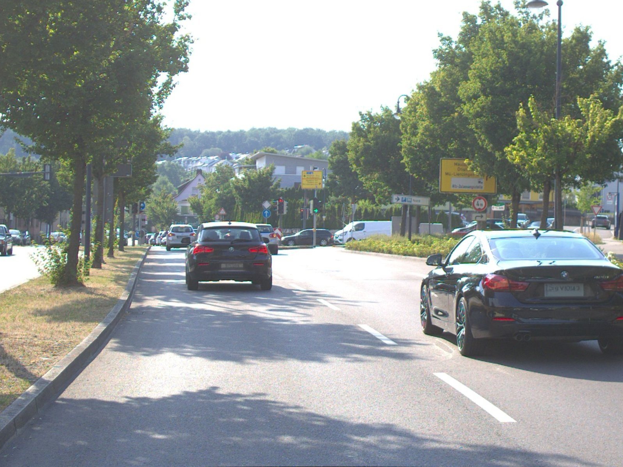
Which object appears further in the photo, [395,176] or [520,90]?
[395,176]

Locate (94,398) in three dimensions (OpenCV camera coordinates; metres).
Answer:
(-1.80, 1.36, 11.04)

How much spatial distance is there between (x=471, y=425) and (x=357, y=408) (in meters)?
1.11

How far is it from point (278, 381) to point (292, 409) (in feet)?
5.62

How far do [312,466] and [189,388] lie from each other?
151 inches

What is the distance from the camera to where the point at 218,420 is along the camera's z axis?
9.90 meters

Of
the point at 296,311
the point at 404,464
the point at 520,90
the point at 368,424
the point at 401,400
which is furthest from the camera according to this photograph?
the point at 520,90

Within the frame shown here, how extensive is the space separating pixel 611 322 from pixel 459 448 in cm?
505

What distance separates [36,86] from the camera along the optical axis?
46.0 ft

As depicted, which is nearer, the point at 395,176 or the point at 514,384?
the point at 514,384

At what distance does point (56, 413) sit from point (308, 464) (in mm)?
2765

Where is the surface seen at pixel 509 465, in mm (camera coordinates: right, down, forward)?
(1233, 1431, 8291)

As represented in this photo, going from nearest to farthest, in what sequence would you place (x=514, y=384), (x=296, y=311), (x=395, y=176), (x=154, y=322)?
1. (x=514, y=384)
2. (x=154, y=322)
3. (x=296, y=311)
4. (x=395, y=176)

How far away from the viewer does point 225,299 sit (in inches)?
963

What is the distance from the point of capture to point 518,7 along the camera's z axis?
46.1 m

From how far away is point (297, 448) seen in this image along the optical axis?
28.9 ft

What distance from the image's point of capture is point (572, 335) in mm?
13354

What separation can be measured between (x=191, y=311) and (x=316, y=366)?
7.53 metres

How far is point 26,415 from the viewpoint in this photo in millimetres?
9250

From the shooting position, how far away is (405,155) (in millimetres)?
66213

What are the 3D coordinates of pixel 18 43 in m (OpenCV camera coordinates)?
(-2.96, -1.91, 13.49)

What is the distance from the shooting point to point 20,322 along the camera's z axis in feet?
55.5

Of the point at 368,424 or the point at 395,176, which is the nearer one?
the point at 368,424
